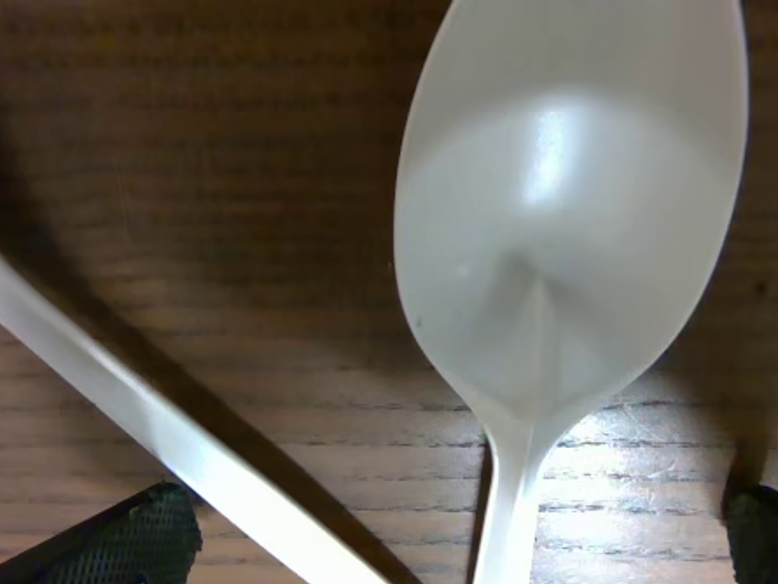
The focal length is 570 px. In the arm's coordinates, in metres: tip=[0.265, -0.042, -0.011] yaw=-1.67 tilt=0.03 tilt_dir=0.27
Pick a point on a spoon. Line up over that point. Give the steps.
Spoon: at (569, 172)
Going straight down, the gripper lands at: (449, 505)
Error right in the image ~ 0.014 m
Error up in the image ~ 0.058 m
Image right, in the arm's axes = (cos(yaw), sin(yaw)) = (cos(-1.67), sin(-1.67)) = (-0.099, -0.995)
Image up, in the arm's axes = (-sin(yaw), cos(yaw)) = (0.995, -0.099)
Move = error right * image right + error up * image up = 0.014 * (-0.099, -0.995) + 0.058 * (0.995, -0.099) = (0.056, -0.020) m
Goal = tip + move = (0.265, -0.042) + (0.056, -0.020) = (0.321, -0.062) m
Distance to move = sqrt(0.056**2 + (-0.020)**2) = 0.059 m
Lined up already (within 0.02 m)? 0.059 >= 0.02, so no
